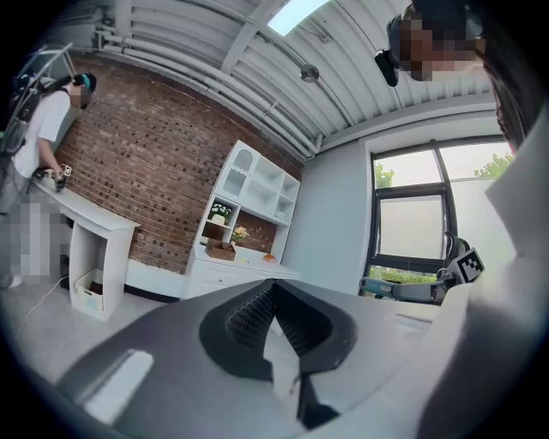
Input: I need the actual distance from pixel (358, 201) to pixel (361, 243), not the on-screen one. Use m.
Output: roughly 0.50 m
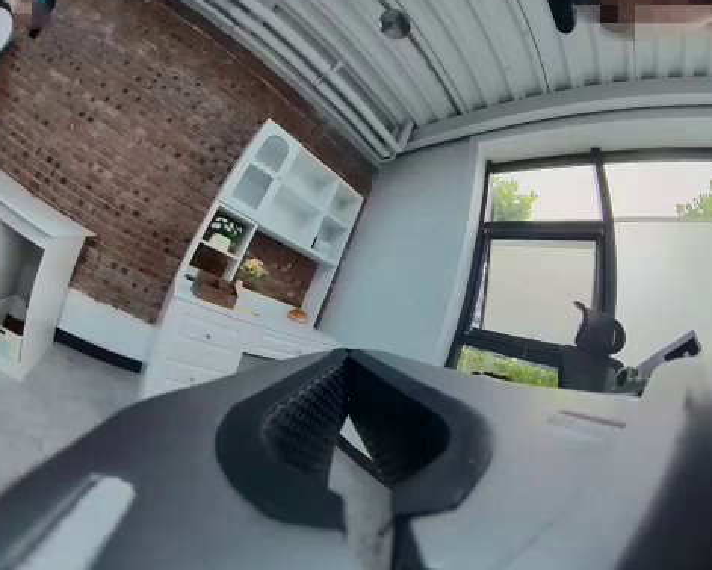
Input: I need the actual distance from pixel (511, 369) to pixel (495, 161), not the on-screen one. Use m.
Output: roughly 1.78 m
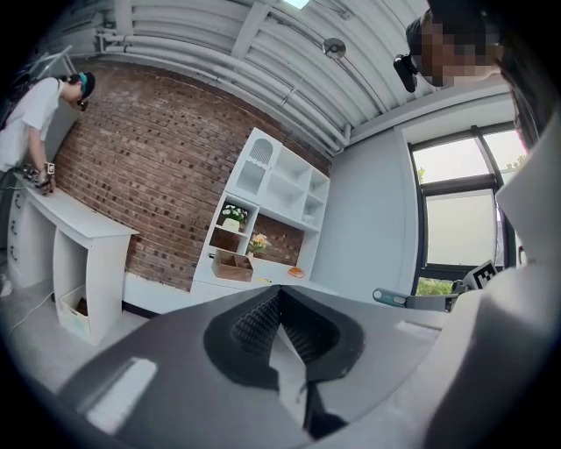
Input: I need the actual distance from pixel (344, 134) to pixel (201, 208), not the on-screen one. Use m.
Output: roughly 2.06 m
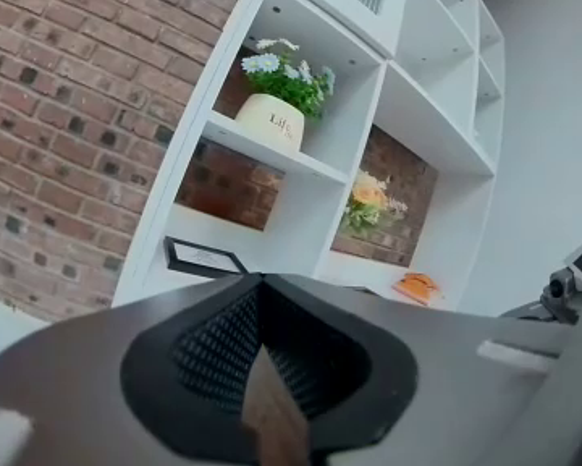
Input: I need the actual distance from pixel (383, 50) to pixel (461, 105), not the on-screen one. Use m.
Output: roughly 0.44 m
